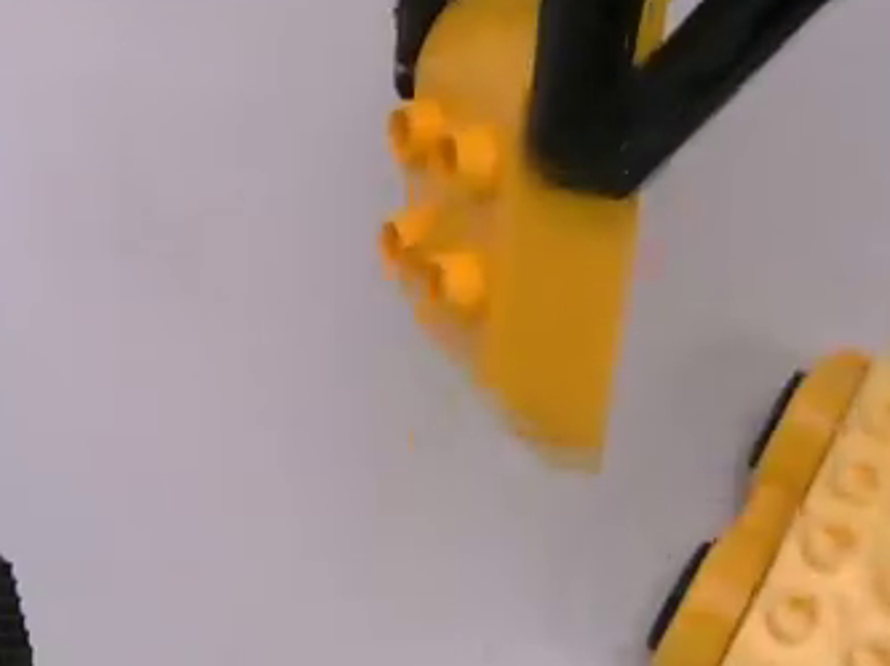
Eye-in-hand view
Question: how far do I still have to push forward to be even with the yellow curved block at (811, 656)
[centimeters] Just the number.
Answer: 6.8

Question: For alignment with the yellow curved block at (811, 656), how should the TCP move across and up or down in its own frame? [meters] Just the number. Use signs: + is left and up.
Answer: (-0.053, -0.084)

